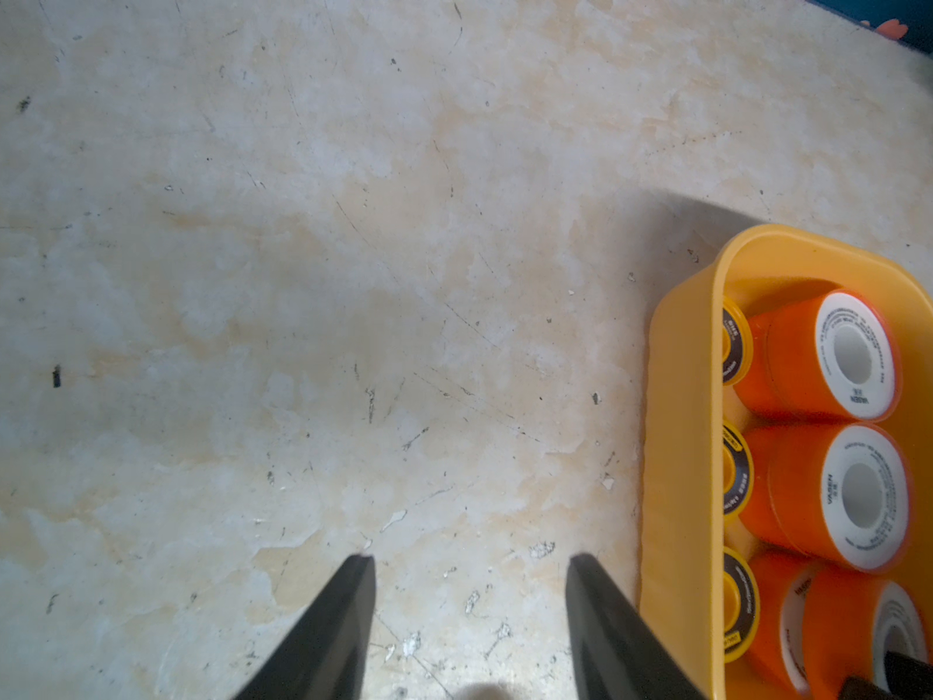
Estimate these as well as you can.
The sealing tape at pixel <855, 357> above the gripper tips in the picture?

Yes

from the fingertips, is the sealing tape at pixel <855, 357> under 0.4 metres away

Yes

